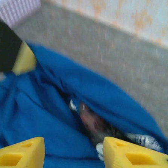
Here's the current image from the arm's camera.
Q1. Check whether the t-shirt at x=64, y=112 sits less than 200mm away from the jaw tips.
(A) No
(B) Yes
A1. B

